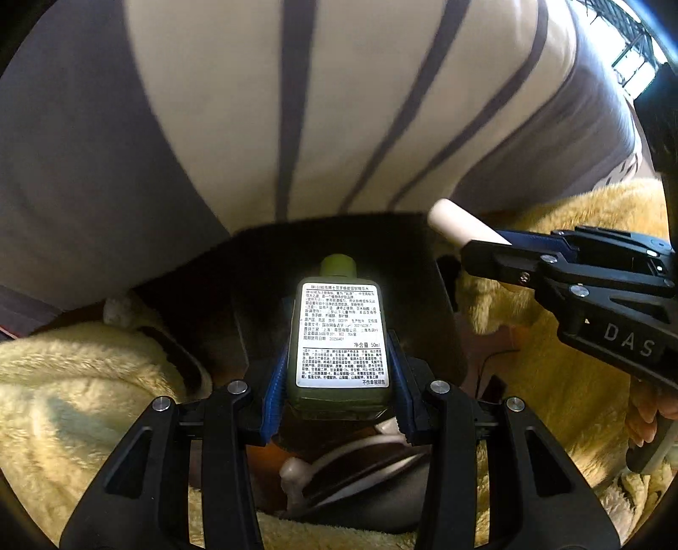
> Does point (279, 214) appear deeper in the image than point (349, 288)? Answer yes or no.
Yes.
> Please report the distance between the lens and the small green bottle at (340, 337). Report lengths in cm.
Roughly 9.9 centimeters.
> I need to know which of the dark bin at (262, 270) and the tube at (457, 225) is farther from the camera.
The dark bin.
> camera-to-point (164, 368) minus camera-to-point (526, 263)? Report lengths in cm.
Roughly 12.7 centimeters.
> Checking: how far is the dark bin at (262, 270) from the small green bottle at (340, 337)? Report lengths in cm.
Roughly 13.0 centimeters.
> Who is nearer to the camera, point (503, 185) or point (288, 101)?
Point (288, 101).
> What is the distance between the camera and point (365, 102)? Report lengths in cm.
Roughly 8.8 centimeters.
